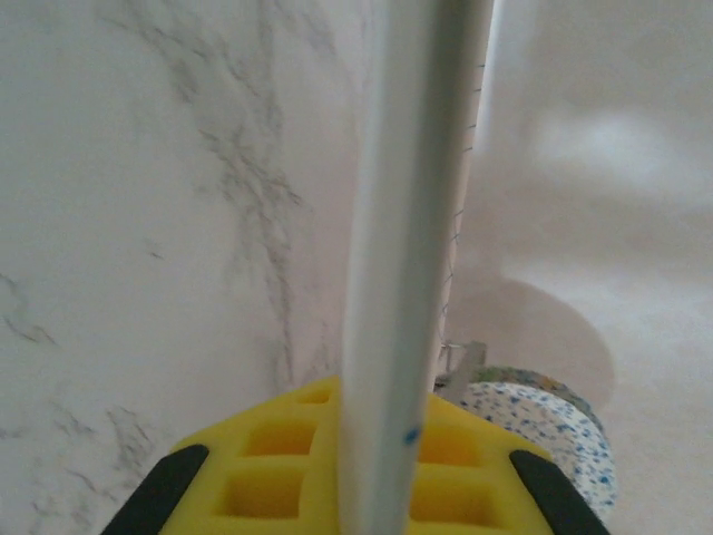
<question>The surface at x=283, y=304 is less than 10 cm from camera, true?</question>
<answer>No.</answer>
<question>Quick check: how far is the surface at x=283, y=304 from the surface at x=510, y=290 (centimetres)?</question>
<answer>30.1</answer>
<question>Say the depth of the surface at x=510, y=290. Give it in centimetres.</question>
<answer>48.8</answer>
<question>Work out how far the surface at x=613, y=126 is from the surface at x=175, y=140. Give it in centimetres.</question>
<answer>31.8</answer>
<question>am i right that the surface at x=568, y=342 is further from camera than the surface at x=613, y=126</question>
<answer>Yes.</answer>
<question>I'd like to know the distance between the surface at x=448, y=356 and the surface at x=568, y=342. Give it in centimetres.</question>
<answer>19.5</answer>
<question>From the camera's point of view, is the surface at x=175, y=140 more than 10 cm away?</question>
<answer>Yes.</answer>
<question>Who's closer to the camera, the surface at x=202, y=192 or the surface at x=448, y=356?</question>
<answer>surface at x=202, y=192</answer>
